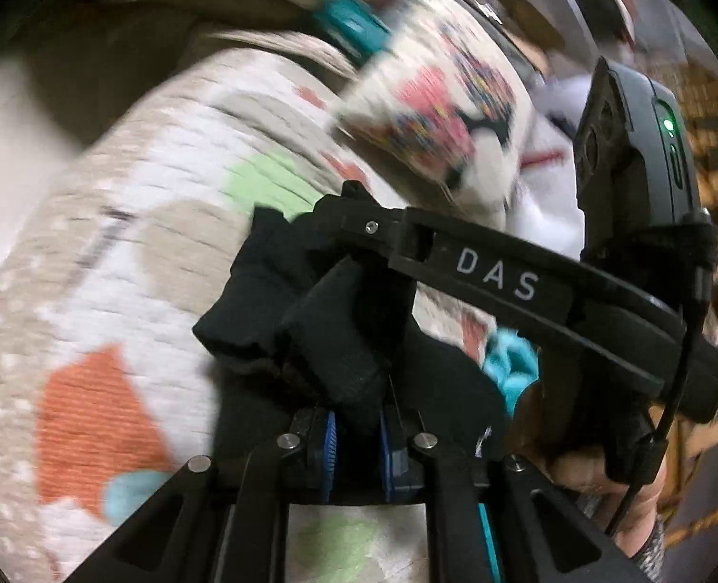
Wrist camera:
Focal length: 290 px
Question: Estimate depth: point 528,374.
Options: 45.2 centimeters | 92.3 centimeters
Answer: 45.2 centimeters

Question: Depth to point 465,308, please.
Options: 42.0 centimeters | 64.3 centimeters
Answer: 42.0 centimeters

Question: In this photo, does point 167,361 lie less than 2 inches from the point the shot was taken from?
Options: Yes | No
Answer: No

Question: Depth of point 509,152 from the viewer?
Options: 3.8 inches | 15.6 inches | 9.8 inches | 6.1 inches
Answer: 15.6 inches

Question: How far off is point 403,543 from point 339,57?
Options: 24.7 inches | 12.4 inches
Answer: 24.7 inches

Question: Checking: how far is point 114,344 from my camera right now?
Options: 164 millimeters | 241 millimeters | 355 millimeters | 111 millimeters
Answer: 111 millimeters

